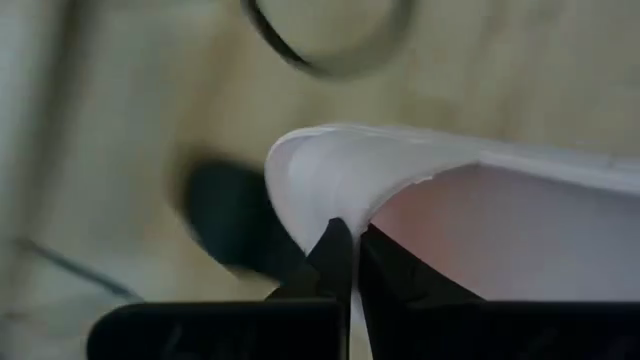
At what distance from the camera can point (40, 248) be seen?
0.46 meters

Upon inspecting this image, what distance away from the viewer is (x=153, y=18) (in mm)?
428

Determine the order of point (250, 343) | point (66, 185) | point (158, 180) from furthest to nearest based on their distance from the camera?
1. point (66, 185)
2. point (158, 180)
3. point (250, 343)

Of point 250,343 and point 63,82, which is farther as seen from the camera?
point 63,82

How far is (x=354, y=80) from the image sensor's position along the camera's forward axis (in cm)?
30.9

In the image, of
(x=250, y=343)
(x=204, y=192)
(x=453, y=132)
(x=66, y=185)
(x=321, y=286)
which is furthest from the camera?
(x=66, y=185)

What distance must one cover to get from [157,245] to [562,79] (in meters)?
0.43

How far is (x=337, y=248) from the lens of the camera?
0.270 ft

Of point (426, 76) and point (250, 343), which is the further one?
point (426, 76)

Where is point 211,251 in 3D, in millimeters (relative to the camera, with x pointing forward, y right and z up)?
(290, -99, -61)

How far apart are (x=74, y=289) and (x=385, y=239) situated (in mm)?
501

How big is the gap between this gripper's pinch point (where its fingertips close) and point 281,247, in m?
0.19

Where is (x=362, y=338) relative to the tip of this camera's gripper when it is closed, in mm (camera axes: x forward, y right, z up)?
(172, 25, -117)

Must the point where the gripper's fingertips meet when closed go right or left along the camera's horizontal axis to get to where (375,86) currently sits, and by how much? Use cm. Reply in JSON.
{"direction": "right", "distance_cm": 3.9}

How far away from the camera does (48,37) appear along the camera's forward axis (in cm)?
48.2

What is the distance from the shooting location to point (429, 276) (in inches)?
2.66

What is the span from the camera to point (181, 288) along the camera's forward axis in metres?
0.36

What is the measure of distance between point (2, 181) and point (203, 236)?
41.1 centimetres

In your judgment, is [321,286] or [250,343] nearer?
[250,343]

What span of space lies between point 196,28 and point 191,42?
0.02m

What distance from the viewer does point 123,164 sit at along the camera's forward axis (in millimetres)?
419

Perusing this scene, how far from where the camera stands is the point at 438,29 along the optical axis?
284 millimetres

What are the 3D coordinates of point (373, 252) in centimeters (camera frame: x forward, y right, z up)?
(8.1, 1.3, -1.7)

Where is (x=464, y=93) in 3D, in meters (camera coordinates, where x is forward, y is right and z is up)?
(0.270, 0.119, 0.075)

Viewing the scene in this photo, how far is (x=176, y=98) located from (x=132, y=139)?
0.279 feet

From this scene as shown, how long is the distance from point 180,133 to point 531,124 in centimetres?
36.0

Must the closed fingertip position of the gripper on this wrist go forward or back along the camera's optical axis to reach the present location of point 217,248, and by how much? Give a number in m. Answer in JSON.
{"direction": "forward", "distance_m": 0.174}
